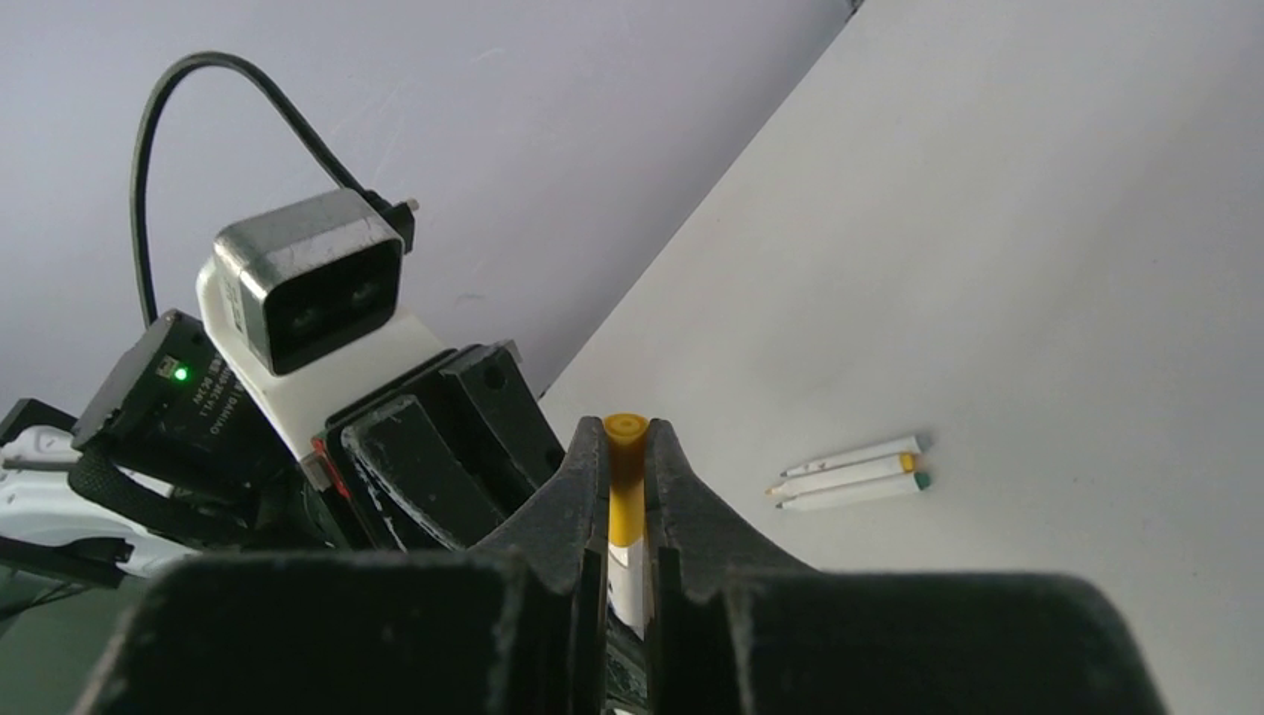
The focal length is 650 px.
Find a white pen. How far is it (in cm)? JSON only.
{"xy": [857, 492], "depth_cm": 44.6}
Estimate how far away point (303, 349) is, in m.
0.183
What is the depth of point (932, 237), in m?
0.517
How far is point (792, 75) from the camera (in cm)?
76.6
